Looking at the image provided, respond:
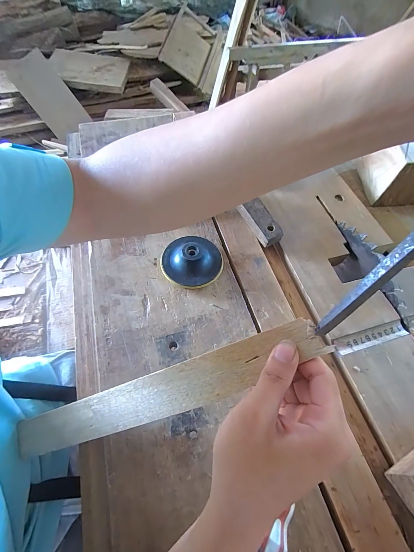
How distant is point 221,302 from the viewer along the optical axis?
0.36m

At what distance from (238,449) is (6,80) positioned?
9.276ft

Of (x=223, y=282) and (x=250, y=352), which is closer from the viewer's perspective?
(x=250, y=352)

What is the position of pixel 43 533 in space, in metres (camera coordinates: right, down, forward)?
(-0.198, 0.312, 0.314)

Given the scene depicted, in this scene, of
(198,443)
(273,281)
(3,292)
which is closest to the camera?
(198,443)

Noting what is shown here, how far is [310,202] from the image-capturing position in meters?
0.48

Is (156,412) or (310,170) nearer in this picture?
(310,170)

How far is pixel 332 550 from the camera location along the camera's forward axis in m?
0.24

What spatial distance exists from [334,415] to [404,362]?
0.24m

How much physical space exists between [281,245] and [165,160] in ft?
0.93

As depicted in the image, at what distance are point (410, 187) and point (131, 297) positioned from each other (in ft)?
1.75

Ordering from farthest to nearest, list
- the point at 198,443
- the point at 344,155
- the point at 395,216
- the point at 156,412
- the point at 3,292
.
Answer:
1. the point at 3,292
2. the point at 395,216
3. the point at 198,443
4. the point at 156,412
5. the point at 344,155

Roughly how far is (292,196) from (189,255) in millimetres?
254

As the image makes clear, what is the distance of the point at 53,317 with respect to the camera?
4.183 ft

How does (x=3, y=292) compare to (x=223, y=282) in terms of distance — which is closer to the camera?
(x=223, y=282)

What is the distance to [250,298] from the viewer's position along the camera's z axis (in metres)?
0.37

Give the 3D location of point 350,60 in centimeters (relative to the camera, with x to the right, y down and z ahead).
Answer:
(6.1, -9.2, 11.0)

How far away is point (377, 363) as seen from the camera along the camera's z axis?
0.33 meters

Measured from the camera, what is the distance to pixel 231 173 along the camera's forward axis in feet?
0.53

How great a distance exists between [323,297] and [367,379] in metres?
0.12

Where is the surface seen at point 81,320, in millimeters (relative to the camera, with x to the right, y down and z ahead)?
(-174, 62, 358)

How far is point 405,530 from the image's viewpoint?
26.1 centimetres

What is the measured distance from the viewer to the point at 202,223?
0.43 metres
